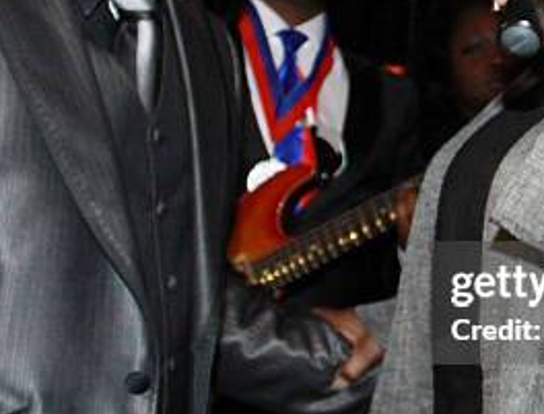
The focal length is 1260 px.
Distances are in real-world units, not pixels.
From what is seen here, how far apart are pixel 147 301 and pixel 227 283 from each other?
60 cm

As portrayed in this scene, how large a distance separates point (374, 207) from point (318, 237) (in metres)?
0.19

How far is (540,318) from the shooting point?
64.6 inches

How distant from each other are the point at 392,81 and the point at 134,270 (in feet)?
8.40

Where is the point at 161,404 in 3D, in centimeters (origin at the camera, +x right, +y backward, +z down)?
(-16, -186, 29)

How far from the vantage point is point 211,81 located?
222cm

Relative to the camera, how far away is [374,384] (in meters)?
2.44

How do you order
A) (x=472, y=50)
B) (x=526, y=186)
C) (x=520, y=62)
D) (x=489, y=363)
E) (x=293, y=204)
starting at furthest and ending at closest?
1. (x=472, y=50)
2. (x=293, y=204)
3. (x=520, y=62)
4. (x=489, y=363)
5. (x=526, y=186)

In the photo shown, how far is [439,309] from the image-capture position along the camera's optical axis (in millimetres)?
1909

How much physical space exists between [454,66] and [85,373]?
3.66m

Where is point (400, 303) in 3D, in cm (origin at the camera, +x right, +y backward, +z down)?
(20, -199, 15)

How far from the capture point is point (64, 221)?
1780 mm

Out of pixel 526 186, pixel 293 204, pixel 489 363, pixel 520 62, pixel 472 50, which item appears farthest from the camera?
pixel 472 50

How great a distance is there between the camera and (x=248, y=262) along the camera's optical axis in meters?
3.75

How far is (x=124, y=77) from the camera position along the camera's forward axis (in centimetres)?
198

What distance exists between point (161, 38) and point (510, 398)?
34.8 inches

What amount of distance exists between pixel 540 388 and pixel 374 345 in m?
0.85

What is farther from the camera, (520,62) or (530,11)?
(520,62)

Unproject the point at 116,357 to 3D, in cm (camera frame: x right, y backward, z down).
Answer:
(-22, -179, 21)

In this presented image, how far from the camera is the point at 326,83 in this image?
414 cm

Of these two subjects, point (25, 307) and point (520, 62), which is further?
point (520, 62)

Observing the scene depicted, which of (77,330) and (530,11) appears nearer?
(530,11)

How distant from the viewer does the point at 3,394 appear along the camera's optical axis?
1.72 metres
